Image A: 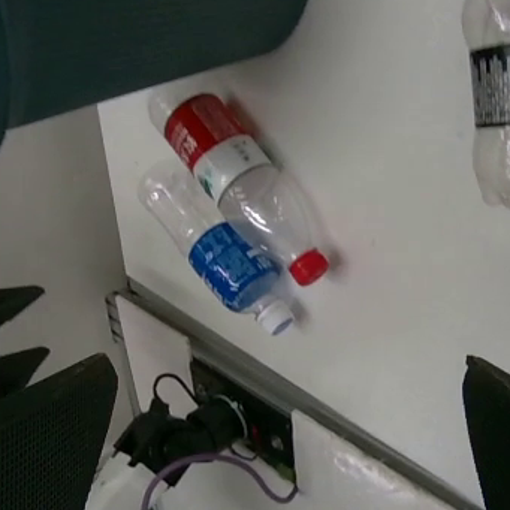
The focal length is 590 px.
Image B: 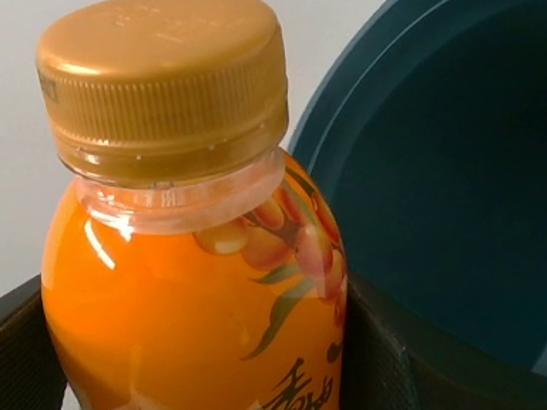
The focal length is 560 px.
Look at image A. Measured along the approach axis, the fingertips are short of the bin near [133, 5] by 25 cm.
